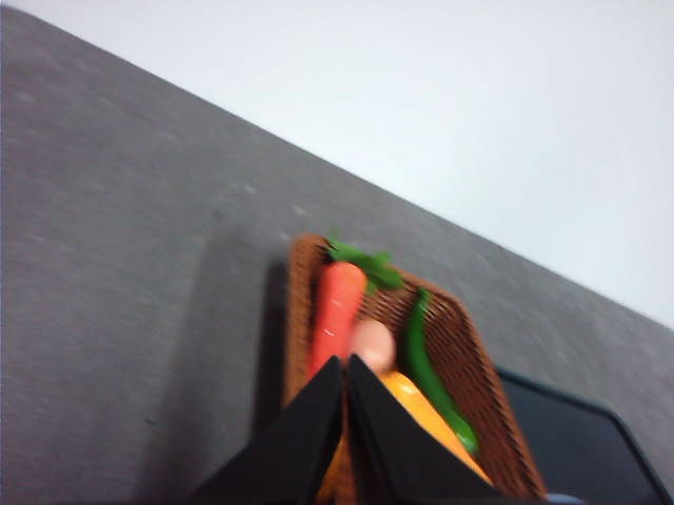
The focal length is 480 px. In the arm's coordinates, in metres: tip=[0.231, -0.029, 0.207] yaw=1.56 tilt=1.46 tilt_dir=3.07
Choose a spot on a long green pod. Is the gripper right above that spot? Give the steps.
Long green pod: pixel (434, 381)
Spot straight below the gripper: below the picture
Offset right in the picture ≈ 0.160 m
Offset up in the picture ≈ 0.210 m
Picture right, in the arm's axes = (cos(yaw), sin(yaw)) = (cos(1.56), sin(1.56)) = (0.011, 1.000)
Picture up, in the arm's axes = (-sin(yaw), cos(yaw)) = (-1.000, 0.011)
Move = offset right × picture right + offset up × picture up = 0.160 × (0.011, 1.000) + 0.210 × (-1.000, 0.011) = (-0.208, 0.162) m
Target = tip + move = (0.231, -0.029) + (-0.208, 0.162) = (0.023, 0.133) m
Distance to move = √((-0.208)² + 0.162²) = 0.264 m
Lined up (within 0.02 m)? 0.264 ≥ 0.02, so no
